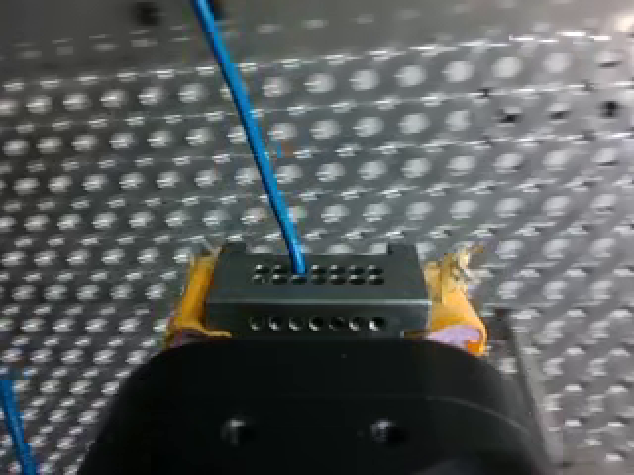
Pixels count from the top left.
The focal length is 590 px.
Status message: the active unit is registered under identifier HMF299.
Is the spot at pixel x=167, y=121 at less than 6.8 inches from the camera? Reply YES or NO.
NO.

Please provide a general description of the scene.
A dark device, apparently part of the gripper, extends from the bottom of the frame and ends in a dark grey piece with rows of round holes, with yellow-orange material on either side. A thin blue strand runs from the top of the image to this piece, and another blue strand is partly visible at the lower left. The background is a shiny metallic surface covered with a regular pattern of holes or dimples.

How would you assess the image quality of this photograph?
The image is somewhat soft and low in resolution, with bright reflections on the metallic surface.

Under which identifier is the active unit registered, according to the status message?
The active unit is registered under the identifier HMF299.

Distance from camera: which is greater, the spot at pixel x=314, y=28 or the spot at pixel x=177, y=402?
The spot at pixel x=314, y=28.

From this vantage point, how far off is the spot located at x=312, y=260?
5.1 inches.

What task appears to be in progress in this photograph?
The task appears to involve handling or positioning a thin blue cable-like strand near the gripper, although the exact goal is not clear.

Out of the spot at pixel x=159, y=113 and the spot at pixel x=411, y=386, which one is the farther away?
The spot at pixel x=159, y=113.

